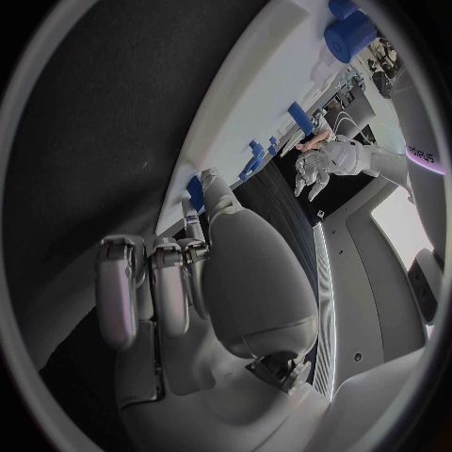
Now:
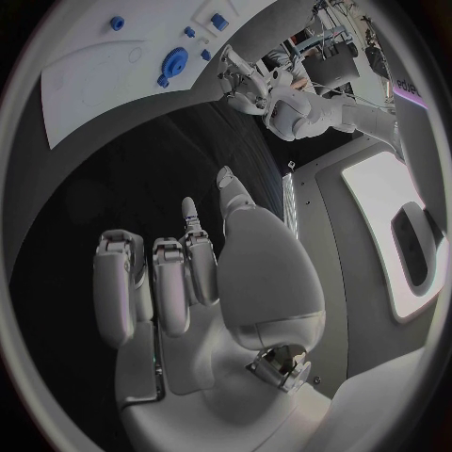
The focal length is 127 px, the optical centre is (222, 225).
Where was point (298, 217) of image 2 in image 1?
[332, 268]
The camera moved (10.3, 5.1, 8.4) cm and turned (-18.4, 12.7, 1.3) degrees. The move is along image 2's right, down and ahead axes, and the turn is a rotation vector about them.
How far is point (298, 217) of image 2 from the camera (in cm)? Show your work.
Match in image 1: (332, 268)
Lens distortion: too large to triangulate
Depth ≈ 183.2 cm
